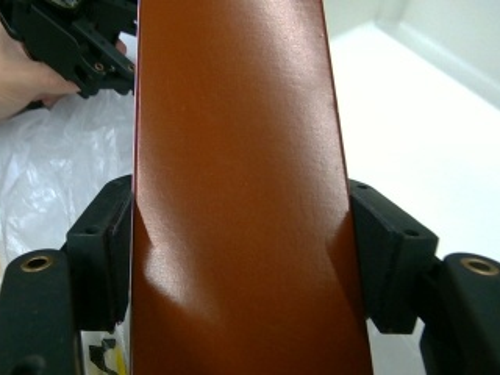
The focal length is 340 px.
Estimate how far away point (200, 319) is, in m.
0.08
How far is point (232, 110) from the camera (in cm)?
9.3
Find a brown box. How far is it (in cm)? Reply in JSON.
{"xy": [242, 180], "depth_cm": 8.8}
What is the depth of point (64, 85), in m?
0.23
